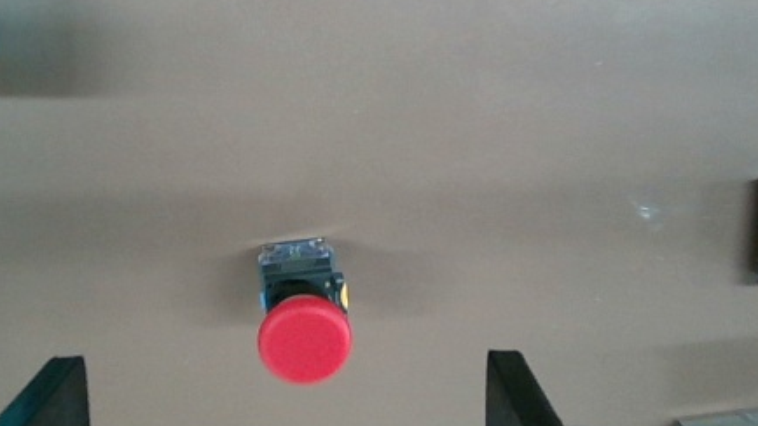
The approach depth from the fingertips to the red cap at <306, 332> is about 4 inches.
